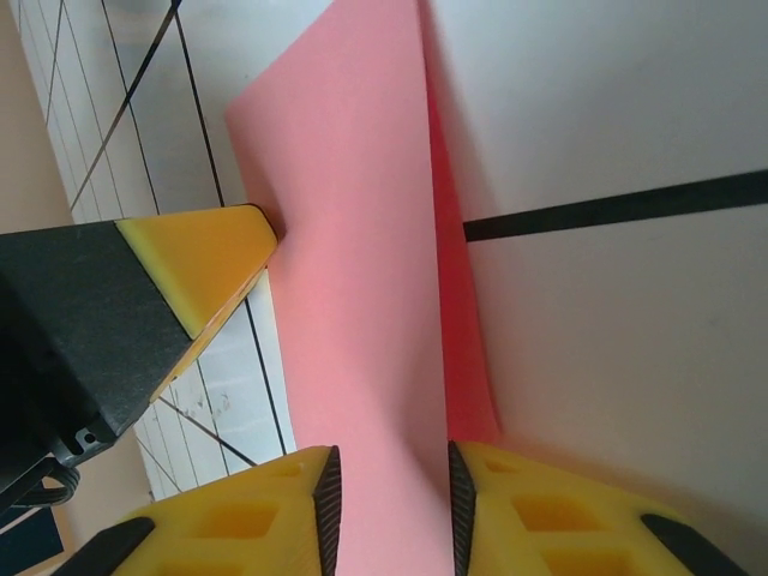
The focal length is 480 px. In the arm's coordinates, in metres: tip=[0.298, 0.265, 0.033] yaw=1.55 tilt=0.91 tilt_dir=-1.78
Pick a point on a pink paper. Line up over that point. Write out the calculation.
Pink paper: pixel (329, 131)
Spot straight below the gripper: (465, 429)
Offset right in the image ~ -0.046 m
Offset up in the image ~ 0.063 m
Image right, in the arm's axes = (cos(yaw), sin(yaw)) = (cos(1.55), sin(1.55)) = (0.021, 1.000)
Image up, in the arm's axes = (-sin(yaw), cos(yaw)) = (-1.000, 0.021)
Move = offset right * image right + offset up * image up = -0.046 * (0.021, 1.000) + 0.063 * (-1.000, 0.021) = (-0.064, -0.045) m
New position = tip + move = (0.298, 0.265) + (-0.064, -0.045) = (0.234, 0.220) m
Distance to move = sqrt((-0.064)**2 + (-0.045)**2) = 0.078 m
Lined up before moving (within 0.02 m)? 0.078 >= 0.02, so no
